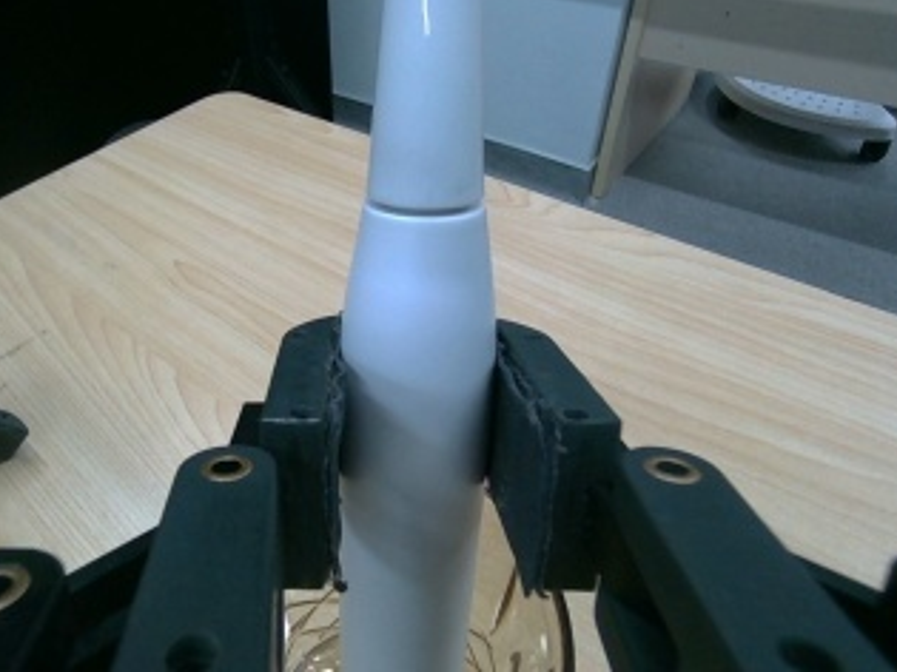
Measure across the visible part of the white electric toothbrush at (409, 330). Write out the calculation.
Real size: about 2.2 cm
Edges: (343, 330), (494, 330)
Size in pixels = 494 - 343 = 151 px
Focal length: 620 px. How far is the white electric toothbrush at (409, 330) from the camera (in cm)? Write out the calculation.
Depth = focal length * real size / size in pixels = 620 * 2.2 / 151 = 9.0 cm
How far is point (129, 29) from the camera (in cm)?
125.6
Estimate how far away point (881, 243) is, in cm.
123.3
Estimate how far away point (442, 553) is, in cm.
9.7
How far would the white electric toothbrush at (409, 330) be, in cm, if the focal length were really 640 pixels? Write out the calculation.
Depth = focal length * real size / size in pixels = 640 * 2.2 / 151 = 9.3 cm
